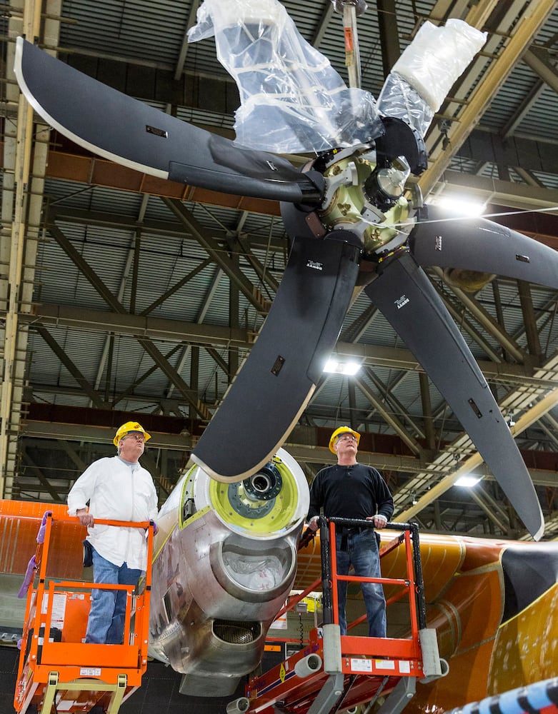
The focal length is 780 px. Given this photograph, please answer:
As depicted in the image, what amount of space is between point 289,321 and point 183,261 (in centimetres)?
1266

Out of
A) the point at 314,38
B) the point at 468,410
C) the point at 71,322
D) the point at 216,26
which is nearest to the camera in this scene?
the point at 216,26

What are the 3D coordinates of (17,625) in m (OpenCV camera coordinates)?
(-3.13, 3.22, 9.34)

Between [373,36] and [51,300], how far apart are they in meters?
10.5

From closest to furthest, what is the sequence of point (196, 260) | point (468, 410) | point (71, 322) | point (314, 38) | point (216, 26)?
point (216, 26) < point (468, 410) < point (314, 38) < point (71, 322) < point (196, 260)

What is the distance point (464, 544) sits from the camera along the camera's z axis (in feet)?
28.1

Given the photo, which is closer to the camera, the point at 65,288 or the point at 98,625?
the point at 98,625

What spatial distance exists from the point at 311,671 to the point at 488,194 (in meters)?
8.34

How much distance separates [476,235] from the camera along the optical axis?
6664mm

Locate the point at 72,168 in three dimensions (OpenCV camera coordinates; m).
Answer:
(-3.19, -2.91, 12.04)

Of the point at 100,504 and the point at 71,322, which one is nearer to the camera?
the point at 100,504

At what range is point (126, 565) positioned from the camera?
6430 millimetres

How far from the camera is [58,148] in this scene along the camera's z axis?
11852 mm

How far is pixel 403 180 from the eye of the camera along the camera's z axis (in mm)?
5676

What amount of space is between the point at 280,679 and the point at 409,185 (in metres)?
4.50

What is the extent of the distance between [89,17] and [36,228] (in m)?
3.46

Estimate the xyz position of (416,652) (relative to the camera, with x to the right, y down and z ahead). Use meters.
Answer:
(1.08, 2.33, 6.13)

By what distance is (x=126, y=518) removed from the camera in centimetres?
660

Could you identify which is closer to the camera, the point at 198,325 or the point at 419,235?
the point at 419,235

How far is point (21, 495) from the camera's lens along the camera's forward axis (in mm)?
26859

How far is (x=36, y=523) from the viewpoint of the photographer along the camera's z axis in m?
8.14

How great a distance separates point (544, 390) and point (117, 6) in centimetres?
1111

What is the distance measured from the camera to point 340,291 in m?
5.80
